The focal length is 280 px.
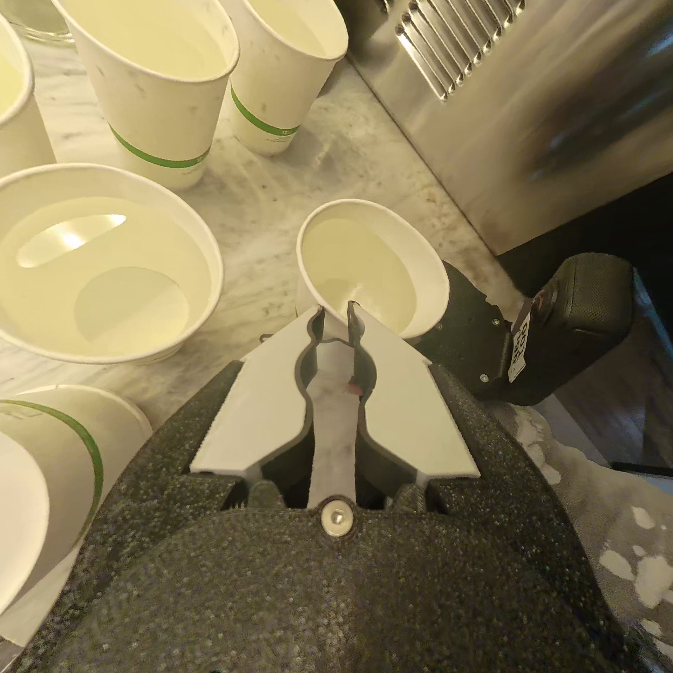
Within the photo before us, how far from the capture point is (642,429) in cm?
256.3

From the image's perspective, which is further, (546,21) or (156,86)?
(546,21)

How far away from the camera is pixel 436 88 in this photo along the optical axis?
1.152 feet

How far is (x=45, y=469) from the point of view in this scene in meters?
0.082

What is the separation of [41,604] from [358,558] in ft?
0.778

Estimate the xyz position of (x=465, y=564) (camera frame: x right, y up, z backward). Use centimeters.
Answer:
(2.1, -3.7, -4.6)

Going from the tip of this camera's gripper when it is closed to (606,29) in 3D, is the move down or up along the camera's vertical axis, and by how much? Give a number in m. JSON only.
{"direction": "up", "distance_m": 0.259}

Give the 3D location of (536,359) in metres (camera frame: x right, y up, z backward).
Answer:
(0.106, -0.012, -0.149)

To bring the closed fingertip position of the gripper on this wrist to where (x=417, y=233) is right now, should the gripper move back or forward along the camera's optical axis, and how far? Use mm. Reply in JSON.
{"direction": "forward", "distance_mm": 25}

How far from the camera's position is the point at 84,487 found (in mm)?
99

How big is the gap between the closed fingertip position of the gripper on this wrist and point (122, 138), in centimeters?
19.8

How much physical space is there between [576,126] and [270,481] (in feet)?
1.454

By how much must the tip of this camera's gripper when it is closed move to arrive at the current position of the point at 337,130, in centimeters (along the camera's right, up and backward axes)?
(0.2, 24.5, -20.2)

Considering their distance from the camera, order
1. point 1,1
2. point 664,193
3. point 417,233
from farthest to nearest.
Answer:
point 664,193 → point 1,1 → point 417,233

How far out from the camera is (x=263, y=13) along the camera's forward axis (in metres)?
0.226

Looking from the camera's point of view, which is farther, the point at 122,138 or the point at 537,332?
the point at 122,138

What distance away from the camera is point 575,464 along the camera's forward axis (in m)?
0.219

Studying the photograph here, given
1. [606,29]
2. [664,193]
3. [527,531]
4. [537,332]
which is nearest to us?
[527,531]

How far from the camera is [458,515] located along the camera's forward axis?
5.6 cm

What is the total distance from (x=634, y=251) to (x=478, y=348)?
0.325 m

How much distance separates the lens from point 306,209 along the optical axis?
306 millimetres

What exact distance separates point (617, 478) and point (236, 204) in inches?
15.56

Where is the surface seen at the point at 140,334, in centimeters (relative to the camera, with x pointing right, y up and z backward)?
(-13.0, 0.1, -18.8)

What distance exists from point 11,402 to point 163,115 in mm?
173

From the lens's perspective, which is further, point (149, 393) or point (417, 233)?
point (149, 393)

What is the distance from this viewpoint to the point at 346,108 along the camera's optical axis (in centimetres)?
37.0
